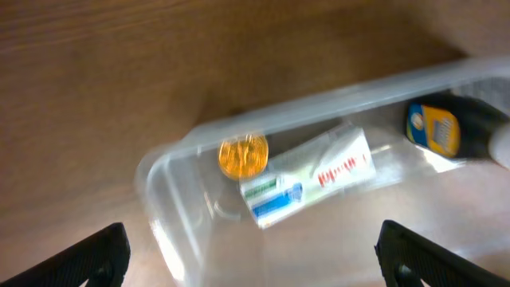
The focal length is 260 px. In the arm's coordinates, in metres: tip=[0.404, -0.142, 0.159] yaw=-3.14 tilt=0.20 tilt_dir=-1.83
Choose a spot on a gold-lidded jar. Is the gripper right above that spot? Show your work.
Gold-lidded jar: pixel (243, 152)
Going straight down, the gripper lands at: (247, 149)
Error right in the image ≈ -0.003 m
Error up in the image ≈ -0.003 m
Image right, in the arm's axes = (cos(yaw), sin(yaw)) = (cos(-3.14), sin(-3.14)) = (-1.000, -0.002)
Image up, in the arm's axes = (-sin(yaw), cos(yaw)) = (0.002, -1.000)
Move = error right × image right + error up × image up = -0.003 × (-1.000, -0.002) + (-0.003) × (0.002, -1.000) = (0.003, 0.003) m
New position = tip + move = (0.404, -0.142) + (0.003, 0.003) = (0.407, -0.139) m
Length of the move = √(0.003² + 0.003²) = 0.004 m
Lined up (within 0.02 m)? 0.004 < 0.02, so yes
